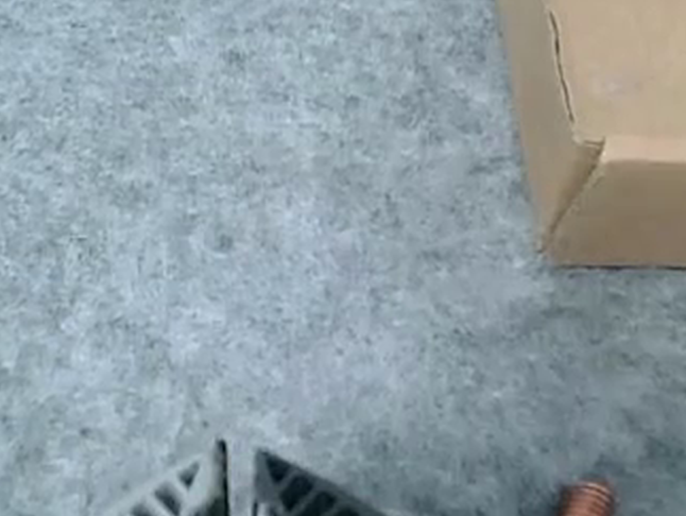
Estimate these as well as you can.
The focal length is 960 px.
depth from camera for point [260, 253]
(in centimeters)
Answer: 19.6 cm, roughly.
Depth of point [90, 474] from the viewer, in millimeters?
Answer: 171 mm or so.
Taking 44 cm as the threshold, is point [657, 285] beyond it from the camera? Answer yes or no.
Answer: No.
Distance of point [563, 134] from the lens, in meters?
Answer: 0.182 m or so.
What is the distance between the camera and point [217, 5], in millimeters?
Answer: Estimated at 230 mm.
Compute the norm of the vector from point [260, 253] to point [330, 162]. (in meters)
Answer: It comes to 0.027 m.
